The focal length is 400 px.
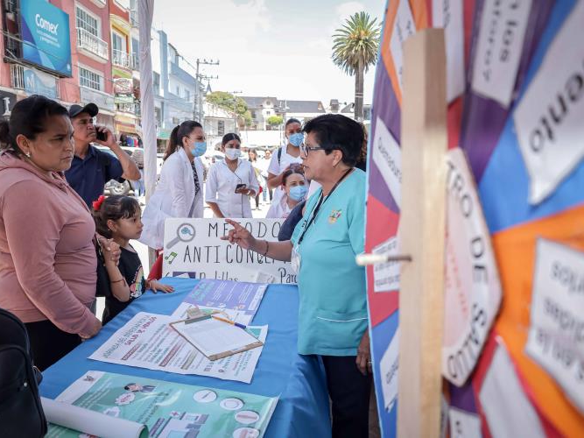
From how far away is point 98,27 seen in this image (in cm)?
2211

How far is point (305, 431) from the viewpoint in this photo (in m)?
1.19

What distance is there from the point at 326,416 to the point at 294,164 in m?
2.72

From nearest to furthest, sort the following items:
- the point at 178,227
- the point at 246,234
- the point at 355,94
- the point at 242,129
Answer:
the point at 246,234, the point at 178,227, the point at 355,94, the point at 242,129

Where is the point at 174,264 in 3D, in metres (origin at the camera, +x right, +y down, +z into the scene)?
(-0.83, 0.33, 2.79)

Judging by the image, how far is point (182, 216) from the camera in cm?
357

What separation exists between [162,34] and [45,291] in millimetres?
40847

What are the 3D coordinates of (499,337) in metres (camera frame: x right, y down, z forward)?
(0.21, 0.12, 0.41)

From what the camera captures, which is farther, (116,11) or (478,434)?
(116,11)

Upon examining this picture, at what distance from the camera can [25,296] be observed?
1508mm

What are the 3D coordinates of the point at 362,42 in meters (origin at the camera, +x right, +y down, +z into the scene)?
(6.57, -16.60, 37.45)

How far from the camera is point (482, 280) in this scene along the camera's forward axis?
43cm

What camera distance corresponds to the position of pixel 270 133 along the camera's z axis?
214 ft

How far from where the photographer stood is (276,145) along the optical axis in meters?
58.1

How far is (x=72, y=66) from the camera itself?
1931 cm

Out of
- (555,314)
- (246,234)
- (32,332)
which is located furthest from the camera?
(246,234)

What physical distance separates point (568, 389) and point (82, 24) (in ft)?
84.2

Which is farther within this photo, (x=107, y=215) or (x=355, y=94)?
(x=355, y=94)

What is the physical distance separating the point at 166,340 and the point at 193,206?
2.29 m

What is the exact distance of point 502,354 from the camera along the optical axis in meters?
0.40

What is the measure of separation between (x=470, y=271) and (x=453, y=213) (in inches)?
2.8

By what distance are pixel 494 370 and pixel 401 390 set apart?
0.14 meters

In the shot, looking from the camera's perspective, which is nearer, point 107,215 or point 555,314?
point 555,314
